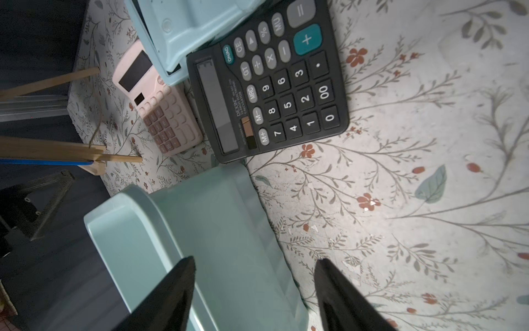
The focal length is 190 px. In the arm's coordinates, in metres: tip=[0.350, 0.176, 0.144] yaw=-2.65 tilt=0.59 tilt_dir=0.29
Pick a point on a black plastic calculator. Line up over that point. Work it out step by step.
Black plastic calculator: at (269, 83)
Where the gripper would land: (326, 174)
Error right in the image ≈ -0.058 m
Error up in the image ≈ 0.086 m
Image right, in the arm's axes = (cos(yaw), sin(yaw)) = (cos(-2.65), sin(-2.65)) = (-0.882, -0.472)
Image up, in the arm's axes = (-sin(yaw), cos(yaw)) = (0.472, -0.882)
Move = error right × image right + error up × image up = -0.058 × (-0.882, -0.472) + 0.086 × (0.472, -0.882) = (0.092, -0.048) m
Target = tip + move = (0.350, 0.176) + (0.092, -0.048) = (0.442, 0.128) m
Distance to move = √(0.092² + (-0.048)²) = 0.104 m
Lined up before the move (within 0.02 m)? 0.104 ≥ 0.02, so no
